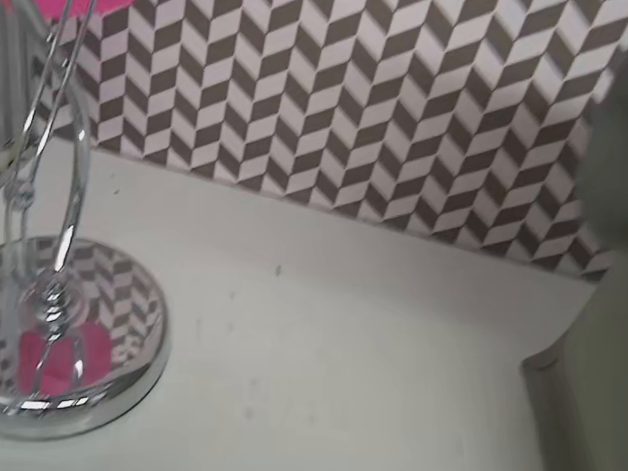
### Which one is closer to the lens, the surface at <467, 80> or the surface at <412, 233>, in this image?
The closer one is the surface at <467, 80>.

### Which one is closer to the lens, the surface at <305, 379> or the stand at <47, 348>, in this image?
The closer one is the stand at <47, 348>.

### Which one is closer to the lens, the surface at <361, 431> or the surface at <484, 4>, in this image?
The closer one is the surface at <361, 431>.

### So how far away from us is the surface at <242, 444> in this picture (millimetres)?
That's 334 millimetres.

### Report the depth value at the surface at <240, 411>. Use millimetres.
The camera is 351 millimetres from the surface at <240, 411>.

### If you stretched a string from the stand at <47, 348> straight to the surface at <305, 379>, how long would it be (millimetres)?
That's roughly 171 millimetres.

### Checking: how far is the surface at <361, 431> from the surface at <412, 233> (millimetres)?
Just about 285 millimetres.

